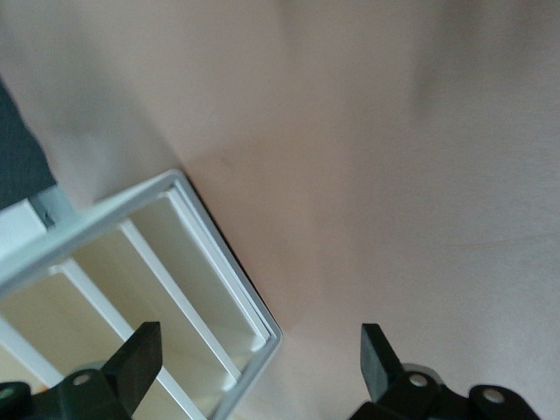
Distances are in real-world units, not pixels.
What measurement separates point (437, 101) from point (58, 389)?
0.228m

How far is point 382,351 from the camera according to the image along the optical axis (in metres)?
0.126

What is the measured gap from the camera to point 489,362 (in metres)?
0.297

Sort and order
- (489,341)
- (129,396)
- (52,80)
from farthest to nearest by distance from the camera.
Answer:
(52,80) > (489,341) > (129,396)

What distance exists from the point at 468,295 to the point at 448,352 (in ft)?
0.272

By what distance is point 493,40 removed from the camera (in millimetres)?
175

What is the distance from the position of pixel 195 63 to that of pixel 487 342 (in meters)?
0.352

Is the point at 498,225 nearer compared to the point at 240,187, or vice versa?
the point at 498,225

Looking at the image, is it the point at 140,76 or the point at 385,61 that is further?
the point at 140,76

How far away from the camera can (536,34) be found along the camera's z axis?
165 millimetres

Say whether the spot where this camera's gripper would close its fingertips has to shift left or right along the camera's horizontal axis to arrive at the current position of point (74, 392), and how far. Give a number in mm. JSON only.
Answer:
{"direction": "left", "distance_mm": 50}

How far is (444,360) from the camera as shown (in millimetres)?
329

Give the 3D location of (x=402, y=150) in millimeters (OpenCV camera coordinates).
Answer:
(84, -45, 236)

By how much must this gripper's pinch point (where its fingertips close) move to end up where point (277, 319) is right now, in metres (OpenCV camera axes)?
(0.003, 0.088, 0.316)

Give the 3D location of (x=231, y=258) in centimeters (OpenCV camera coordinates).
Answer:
(-6.7, 5.9, 44.4)

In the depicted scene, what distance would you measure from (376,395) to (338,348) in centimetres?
32.6

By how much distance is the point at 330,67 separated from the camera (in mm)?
233

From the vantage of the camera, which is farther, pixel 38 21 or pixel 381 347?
pixel 38 21

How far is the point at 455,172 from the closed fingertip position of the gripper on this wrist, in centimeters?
16.5

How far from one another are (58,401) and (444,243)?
250 millimetres

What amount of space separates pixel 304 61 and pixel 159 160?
0.253 m

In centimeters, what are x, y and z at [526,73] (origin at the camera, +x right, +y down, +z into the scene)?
(12.7, -7.3, 17.5)

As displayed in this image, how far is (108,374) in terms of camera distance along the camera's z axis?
113 millimetres

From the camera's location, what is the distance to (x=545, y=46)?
0.166 metres

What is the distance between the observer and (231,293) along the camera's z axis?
1.502ft

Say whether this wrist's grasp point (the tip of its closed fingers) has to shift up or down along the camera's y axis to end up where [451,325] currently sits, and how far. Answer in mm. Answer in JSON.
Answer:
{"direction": "down", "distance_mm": 38}

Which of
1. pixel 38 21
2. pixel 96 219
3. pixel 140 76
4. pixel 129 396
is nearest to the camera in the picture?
pixel 129 396
